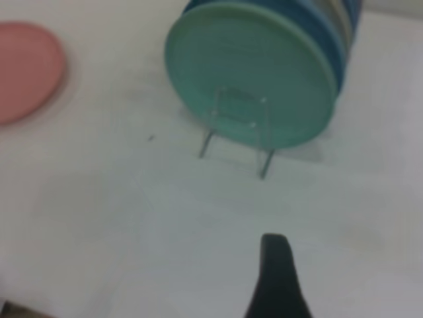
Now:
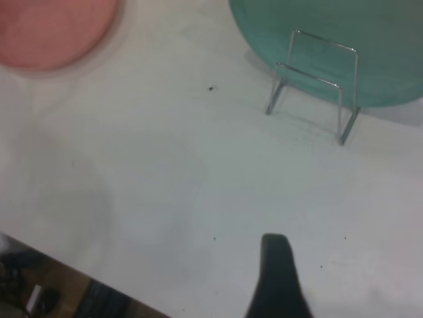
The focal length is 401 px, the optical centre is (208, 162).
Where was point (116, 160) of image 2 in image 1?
[62, 202]
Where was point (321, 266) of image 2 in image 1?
[253, 281]
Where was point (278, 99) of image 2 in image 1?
[208, 145]
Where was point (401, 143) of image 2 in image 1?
[308, 176]
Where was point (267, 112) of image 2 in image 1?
[200, 156]
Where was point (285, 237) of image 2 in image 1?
[221, 258]
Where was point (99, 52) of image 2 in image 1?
[45, 108]
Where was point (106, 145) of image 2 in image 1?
[51, 189]
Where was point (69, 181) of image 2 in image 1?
[13, 224]
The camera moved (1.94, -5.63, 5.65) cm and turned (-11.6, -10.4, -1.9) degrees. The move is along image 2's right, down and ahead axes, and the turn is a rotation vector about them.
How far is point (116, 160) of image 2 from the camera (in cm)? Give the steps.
Match in image 1: (62, 202)
Lens distortion: small
Corrected for the turn = (62, 202) rotated by (11.6, 10.4, 1.9) degrees = (140, 117)
Disparity in y = 117 − 160 = -43 px
Pixels from centre = 117 − 162 = -45 px
Depth = (focal length × move down − pixels from centre × move ahead) ÷ disparity = (401 × (-5.63) − (-45) × 5.65) ÷ (-43) = (-2257.63 − (-254.25)) ÷ (-43) = -2003.38 ÷ (-43) = 46.6 cm
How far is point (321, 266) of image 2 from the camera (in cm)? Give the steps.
Match in image 1: (253, 281)
Lens distortion: small
Corrected for the turn = (253, 281) rotated by (11.6, 10.4, 1.9) degrees = (323, 202)
Disparity in y = 202 − 266 = -64 px
Pixels from centre = 202 − 162 = 40 px
Depth = (focal length × move down − pixels from centre × move ahead) ÷ disparity = (401 × (-5.63) − 40 × 5.65) ÷ (-64) = (-2257.63 − 226) ÷ (-64) = -2483.63 ÷ (-64) = 38.8 cm
